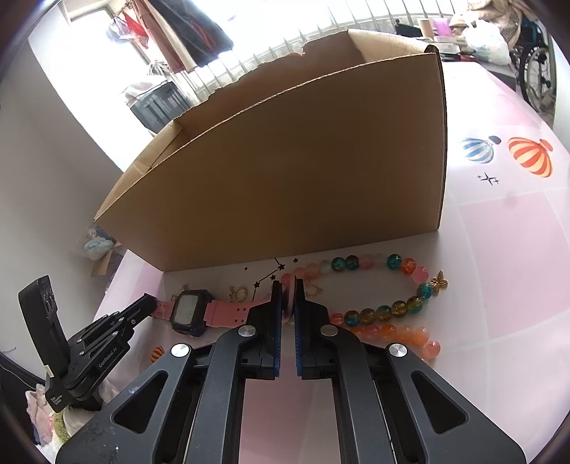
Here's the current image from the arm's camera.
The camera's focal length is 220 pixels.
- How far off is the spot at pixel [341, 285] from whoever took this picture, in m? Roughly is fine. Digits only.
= 0.13
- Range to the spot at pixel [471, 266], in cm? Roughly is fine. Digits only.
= 10
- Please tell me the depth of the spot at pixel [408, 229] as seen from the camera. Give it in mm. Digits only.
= 122
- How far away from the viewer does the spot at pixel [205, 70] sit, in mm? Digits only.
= 1506
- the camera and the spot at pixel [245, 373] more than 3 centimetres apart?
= yes
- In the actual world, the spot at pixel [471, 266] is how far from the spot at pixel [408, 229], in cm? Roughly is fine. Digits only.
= 5
